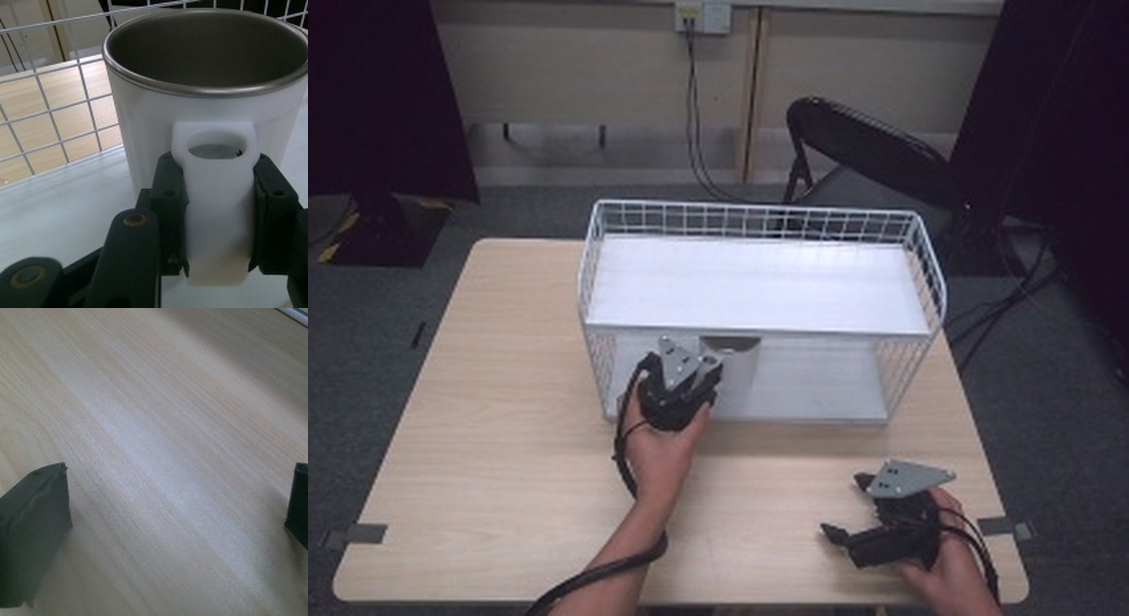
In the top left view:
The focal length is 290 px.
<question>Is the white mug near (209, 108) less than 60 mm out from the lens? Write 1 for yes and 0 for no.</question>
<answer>0</answer>
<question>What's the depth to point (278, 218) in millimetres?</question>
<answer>~72 mm</answer>
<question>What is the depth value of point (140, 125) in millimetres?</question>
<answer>~119 mm</answer>
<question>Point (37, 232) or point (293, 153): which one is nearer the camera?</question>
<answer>point (37, 232)</answer>
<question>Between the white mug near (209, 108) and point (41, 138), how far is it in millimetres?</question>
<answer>~212 mm</answer>
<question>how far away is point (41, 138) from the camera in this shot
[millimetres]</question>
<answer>~271 mm</answer>
